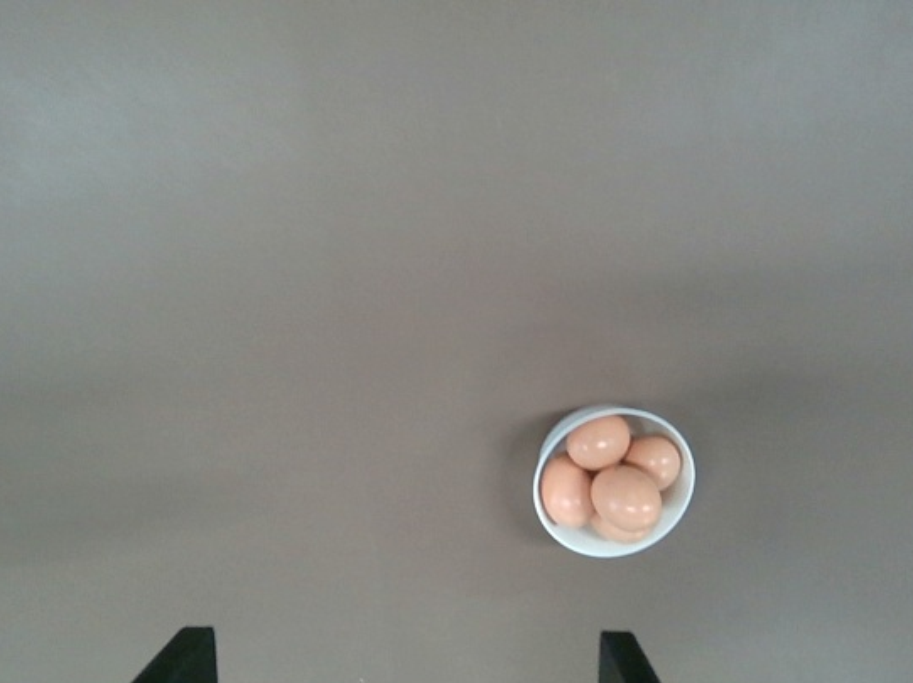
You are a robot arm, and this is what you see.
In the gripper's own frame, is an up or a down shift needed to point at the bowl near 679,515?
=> down
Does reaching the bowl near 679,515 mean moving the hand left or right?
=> right
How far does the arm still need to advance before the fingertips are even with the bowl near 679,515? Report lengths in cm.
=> approx. 32.0 centimetres
